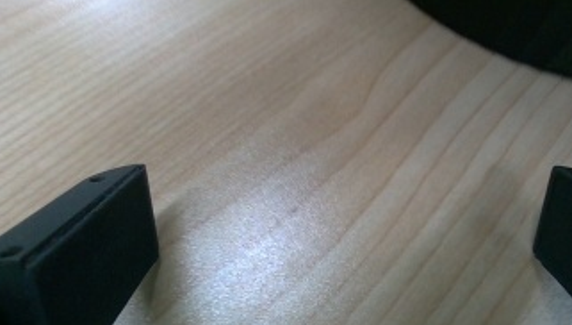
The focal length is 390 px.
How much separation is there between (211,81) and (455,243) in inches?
3.30

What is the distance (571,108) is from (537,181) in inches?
1.16

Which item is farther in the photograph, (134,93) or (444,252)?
(134,93)

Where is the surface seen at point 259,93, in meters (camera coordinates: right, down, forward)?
(-0.008, -0.020, 0.118)

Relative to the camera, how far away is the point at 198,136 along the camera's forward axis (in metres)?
0.11

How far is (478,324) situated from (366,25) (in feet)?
0.31

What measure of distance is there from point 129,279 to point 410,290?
2.46 inches

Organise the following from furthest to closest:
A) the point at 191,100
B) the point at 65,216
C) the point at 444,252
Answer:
the point at 191,100 > the point at 444,252 > the point at 65,216

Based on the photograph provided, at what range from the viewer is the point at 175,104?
0.384 feet

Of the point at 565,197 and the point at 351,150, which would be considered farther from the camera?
the point at 351,150

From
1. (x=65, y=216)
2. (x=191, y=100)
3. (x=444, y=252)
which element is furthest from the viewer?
(x=191, y=100)

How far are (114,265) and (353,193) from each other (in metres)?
0.06

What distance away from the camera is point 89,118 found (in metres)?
0.12

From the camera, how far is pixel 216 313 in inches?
3.54

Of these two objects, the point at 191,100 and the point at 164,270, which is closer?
the point at 164,270

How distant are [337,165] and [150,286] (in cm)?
5.6

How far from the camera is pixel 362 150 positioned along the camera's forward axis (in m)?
0.11

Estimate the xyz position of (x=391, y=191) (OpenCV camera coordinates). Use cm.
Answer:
(2.8, 0.8, 10.1)

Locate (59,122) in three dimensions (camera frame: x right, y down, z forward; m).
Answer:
(-0.064, -0.011, 0.116)

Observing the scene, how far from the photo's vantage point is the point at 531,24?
0.11 meters

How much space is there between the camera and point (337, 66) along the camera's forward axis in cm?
12.1

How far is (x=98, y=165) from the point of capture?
0.359 ft

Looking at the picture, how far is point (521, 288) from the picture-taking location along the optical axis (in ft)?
0.29
